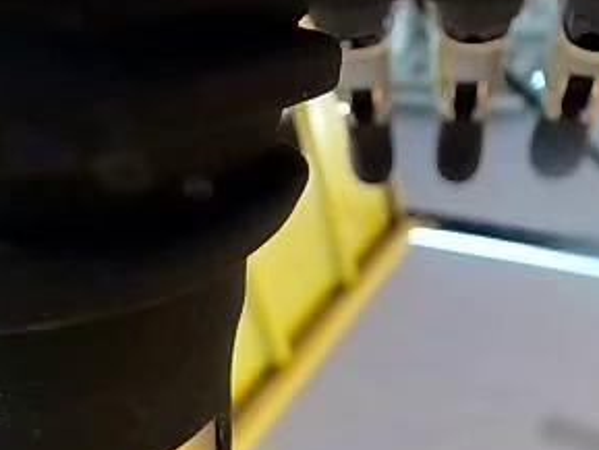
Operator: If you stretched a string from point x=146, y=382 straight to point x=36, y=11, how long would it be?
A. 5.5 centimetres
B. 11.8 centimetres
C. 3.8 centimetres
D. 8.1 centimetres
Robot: C
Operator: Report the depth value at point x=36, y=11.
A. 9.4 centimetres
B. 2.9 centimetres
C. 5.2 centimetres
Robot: C
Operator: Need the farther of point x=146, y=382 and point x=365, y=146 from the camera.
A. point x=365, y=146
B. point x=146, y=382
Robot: A
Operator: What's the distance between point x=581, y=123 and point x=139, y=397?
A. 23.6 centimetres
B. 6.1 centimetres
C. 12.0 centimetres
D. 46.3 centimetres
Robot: C
